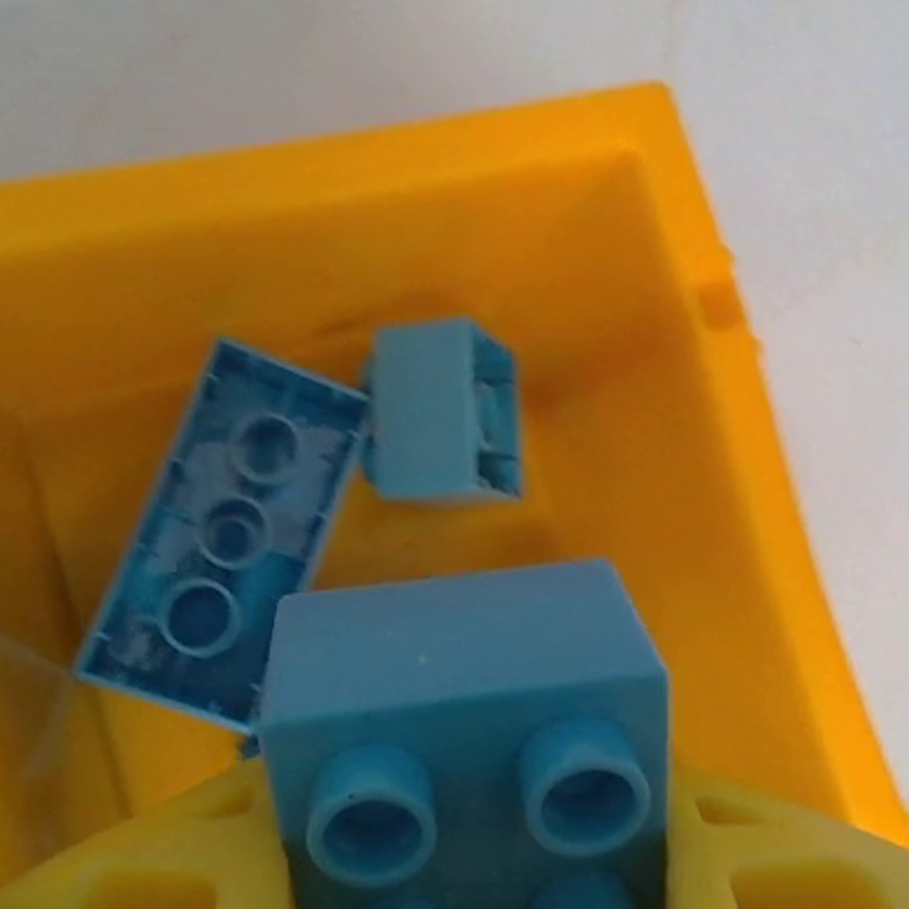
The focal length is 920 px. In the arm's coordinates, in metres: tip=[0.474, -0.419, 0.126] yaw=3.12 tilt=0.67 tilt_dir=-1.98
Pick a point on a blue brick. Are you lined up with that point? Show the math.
Blue brick: at (463, 726)
Where the gripper would land if lowered straight down: (490, 817)
Gap right in the picture ≈ -0.009 m
Gap up in the picture ≈ 0.012 m
Picture right, in the arm's axes = (cos(yaw), sin(yaw)) = (cos(3.12), sin(3.12)) = (-1.000, 0.022)
Picture up, in the arm's axes = (-sin(yaw), cos(yaw)) = (-0.022, -1.000)
Move = gap right * picture right + gap up * picture up = -0.009 * (-1.000, 0.022) + 0.012 * (-0.022, -1.000) = (0.009, -0.012) m
New position = tip + move = (0.474, -0.419) + (0.009, -0.012) = (0.483, -0.431) m
Length of the move = sqrt(0.009^2 + (-0.012)^2) = 0.015 m
Lined up (within 0.02 m)? 0.015 < 0.02, so yes
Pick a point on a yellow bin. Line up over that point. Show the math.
Yellow bin: at (770, 528)
Where the gripper would land if lowered straight down: (490, 817)
Gap right in the picture ≈ 0.048 m
Gap up in the picture ≈ 0.033 m
Picture right, in the arm's axes = (cos(yaw), sin(yaw)) = (cos(3.12), sin(3.12)) = (-1.000, 0.022)
Picture up, in the arm's axes = (-sin(yaw), cos(yaw)) = (-0.022, -1.000)
Move = gap right * picture right + gap up * picture up = 0.048 * (-1.000, 0.022) + 0.033 * (-0.022, -1.000) = (-0.049, -0.032) m
New position = tip + move = (0.474, -0.419) + (-0.049, -0.032) = (0.425, -0.451) m
Length of the move = sqrt((-0.049)^2 + (-0.032)^2) = 0.059 m
Lined up before moving (within 0.02 m)? 0.059 >= 0.02, so no
